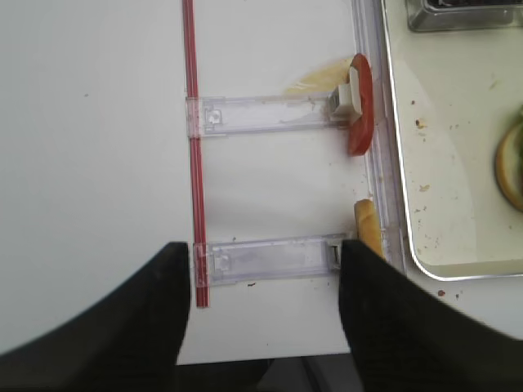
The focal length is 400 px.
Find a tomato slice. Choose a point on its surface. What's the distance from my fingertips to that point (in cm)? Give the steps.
Where the fingertips would meet: pixel (265, 269), depth ≈ 12.1 cm
Tomato slice: pixel (362, 130), depth ≈ 33.3 cm
Forward = object depth − fingertip depth = 33.3 − 12.1 = 21.2 cm
Right of the fingertips ≈ 8.2 cm
Down from the fingertips ≈ -6.7 cm
Straight-line distance = √(forward² + right² + down²) = √(21.2² + 8.2² + (-6.7)²) = 23.7 cm
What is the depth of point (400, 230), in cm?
36.5
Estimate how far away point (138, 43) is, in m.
0.39
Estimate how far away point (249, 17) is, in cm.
39.3
